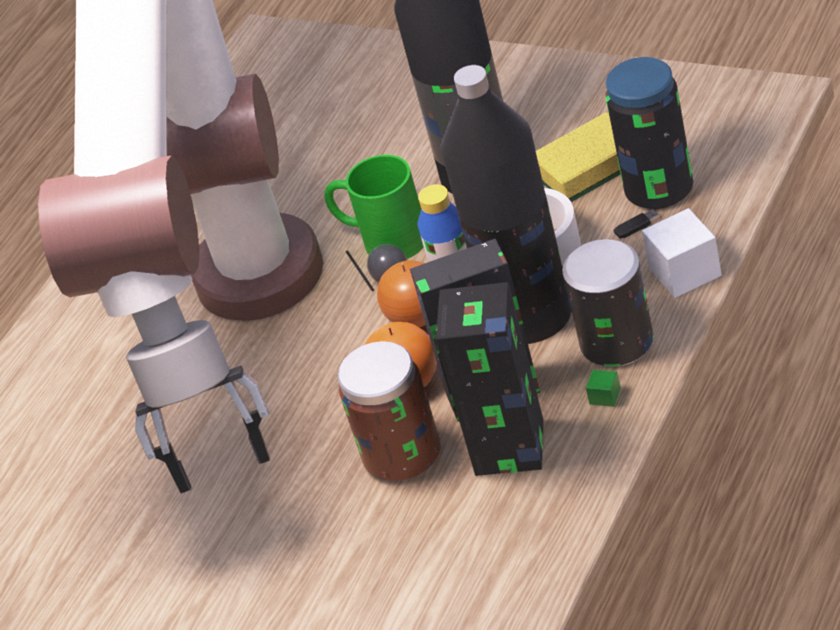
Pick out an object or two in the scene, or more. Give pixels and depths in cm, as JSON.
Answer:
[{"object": "bottle", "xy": [505, 199], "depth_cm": 214.1}, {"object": "jar", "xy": [388, 411], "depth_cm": 210.1}]

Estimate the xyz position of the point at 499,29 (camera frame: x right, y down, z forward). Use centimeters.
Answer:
(13.1, -47.2, 373.0)

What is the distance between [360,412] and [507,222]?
0.234 metres

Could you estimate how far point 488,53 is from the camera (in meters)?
2.360

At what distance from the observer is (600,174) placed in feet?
7.914

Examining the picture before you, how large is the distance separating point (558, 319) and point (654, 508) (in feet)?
2.324

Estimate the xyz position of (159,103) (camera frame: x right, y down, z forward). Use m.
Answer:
(-0.235, -0.191, 2.035)

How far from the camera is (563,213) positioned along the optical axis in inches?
92.60

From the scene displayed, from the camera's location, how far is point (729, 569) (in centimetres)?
281.4

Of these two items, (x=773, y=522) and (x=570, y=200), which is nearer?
(x=570, y=200)

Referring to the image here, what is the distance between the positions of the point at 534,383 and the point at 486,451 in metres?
0.082

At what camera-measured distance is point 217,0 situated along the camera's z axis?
3.968 m

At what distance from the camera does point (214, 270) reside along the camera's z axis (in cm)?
240.2

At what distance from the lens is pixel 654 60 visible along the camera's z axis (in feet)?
7.574

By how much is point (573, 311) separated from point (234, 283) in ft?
1.289

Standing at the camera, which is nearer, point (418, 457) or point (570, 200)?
point (418, 457)

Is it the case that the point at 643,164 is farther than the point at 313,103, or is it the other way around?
the point at 313,103

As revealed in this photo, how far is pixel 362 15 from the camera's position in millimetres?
3842
